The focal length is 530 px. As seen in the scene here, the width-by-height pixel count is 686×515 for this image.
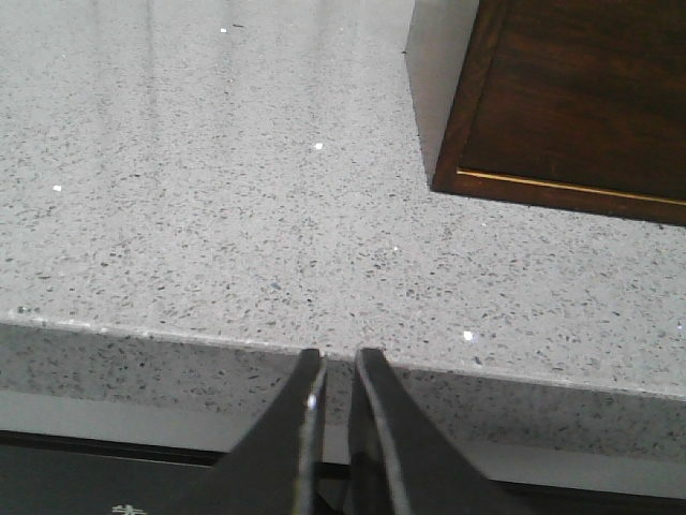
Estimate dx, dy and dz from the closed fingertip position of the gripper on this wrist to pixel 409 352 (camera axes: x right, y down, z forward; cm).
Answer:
(2.5, 0.9, 7.6)

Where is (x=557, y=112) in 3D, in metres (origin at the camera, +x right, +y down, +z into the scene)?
(0.103, -0.060, 0.257)

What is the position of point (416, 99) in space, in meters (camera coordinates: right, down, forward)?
(0.053, -0.100, 0.387)

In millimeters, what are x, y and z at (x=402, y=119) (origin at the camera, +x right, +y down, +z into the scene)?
(41, -81, 368)

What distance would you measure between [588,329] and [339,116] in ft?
0.699

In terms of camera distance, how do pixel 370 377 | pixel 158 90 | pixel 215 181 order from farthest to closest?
pixel 158 90 → pixel 215 181 → pixel 370 377

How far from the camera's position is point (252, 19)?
526 mm

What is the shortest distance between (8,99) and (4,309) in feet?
0.603

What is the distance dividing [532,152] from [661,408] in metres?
0.132

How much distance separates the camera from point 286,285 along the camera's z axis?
212 mm

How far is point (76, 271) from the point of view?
204 mm

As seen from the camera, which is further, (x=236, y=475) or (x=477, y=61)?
(x=477, y=61)

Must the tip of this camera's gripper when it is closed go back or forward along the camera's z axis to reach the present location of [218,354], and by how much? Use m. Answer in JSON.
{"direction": "forward", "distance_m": 0.071}

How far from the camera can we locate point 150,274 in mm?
208

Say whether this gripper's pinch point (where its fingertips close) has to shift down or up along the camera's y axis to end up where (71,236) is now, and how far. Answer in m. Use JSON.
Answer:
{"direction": "up", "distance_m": 0.033}

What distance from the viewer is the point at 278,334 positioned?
191mm

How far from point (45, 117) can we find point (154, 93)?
70 millimetres

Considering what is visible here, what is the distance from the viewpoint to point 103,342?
18.5 cm

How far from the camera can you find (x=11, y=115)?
0.298m

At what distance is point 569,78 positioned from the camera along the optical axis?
0.247 meters

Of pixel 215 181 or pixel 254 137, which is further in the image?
pixel 254 137

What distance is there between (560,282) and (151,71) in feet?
1.002

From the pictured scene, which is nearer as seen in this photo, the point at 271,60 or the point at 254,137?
the point at 254,137

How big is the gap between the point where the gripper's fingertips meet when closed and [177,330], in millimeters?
91

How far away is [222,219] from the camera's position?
9.57 inches

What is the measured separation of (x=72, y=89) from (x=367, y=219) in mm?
215

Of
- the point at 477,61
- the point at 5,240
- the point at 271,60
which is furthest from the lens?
the point at 271,60
